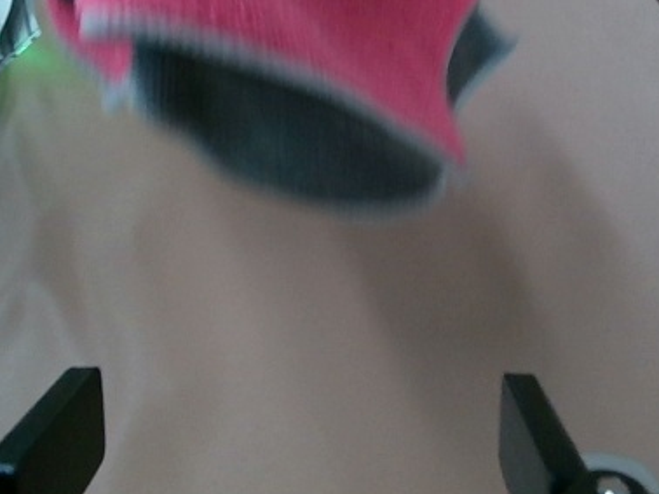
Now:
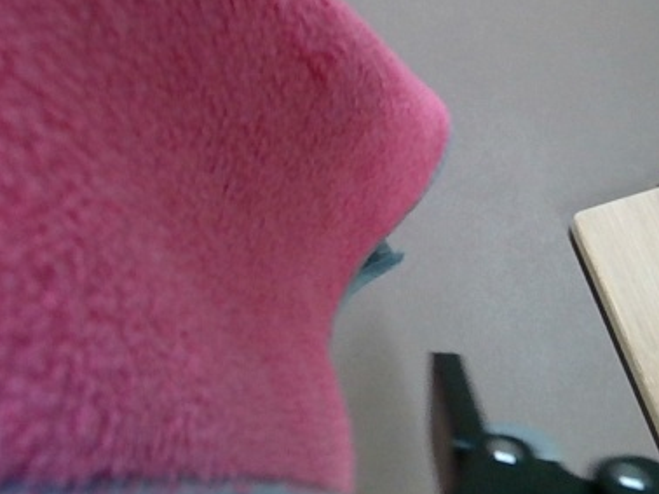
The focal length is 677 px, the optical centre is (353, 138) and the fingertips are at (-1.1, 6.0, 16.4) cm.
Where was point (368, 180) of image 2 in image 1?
out of view
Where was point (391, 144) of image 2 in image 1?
out of view
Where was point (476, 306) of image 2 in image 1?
[589, 74]
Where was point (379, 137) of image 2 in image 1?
out of view
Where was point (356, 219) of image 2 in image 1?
out of view
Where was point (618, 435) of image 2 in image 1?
out of view
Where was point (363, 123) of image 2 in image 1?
out of view
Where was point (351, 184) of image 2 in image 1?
out of view
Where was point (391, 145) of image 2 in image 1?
out of view
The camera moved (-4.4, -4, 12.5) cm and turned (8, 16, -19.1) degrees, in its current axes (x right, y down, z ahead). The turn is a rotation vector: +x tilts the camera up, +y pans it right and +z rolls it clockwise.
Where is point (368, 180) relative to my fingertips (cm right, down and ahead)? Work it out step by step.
In image 1: out of view, so can't triangulate
Depth ≈ 15.5 cm
Right of the camera = (x - centre x) × depth / focal length = (368 - 353) × 15.5 / 677 = 0.3 cm
Down from the camera = (y - centre y) × depth / focal length = (180 - 138) × 15.5 / 677 = 1.0 cm
From the fingertips = (right, down, depth) - fingertips = (0.3, 1.0, 15.5) - (-1.1, 6.0, 16.4) = (1.4, -5.0, -0.9) cm
If I closed now, would that point be between the fingertips? no
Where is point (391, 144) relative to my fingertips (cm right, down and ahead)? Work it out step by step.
In image 1: out of view, so can't triangulate
Depth ≈ 15.9 cm
Right of the camera = (x - centre x) × depth / focal length = (391 - 353) × 15.9 / 677 = 0.9 cm
Down from the camera = (y - centre y) × depth / focal length = (144 - 138) × 15.9 / 677 = 0.1 cm
From the fingertips = (right, down, depth) - fingertips = (0.9, 0.1, 15.9) - (-1.1, 6.0, 16.4) = (2.0, -5.9, -0.5) cm
If I closed now, would that point be between the fingertips? no
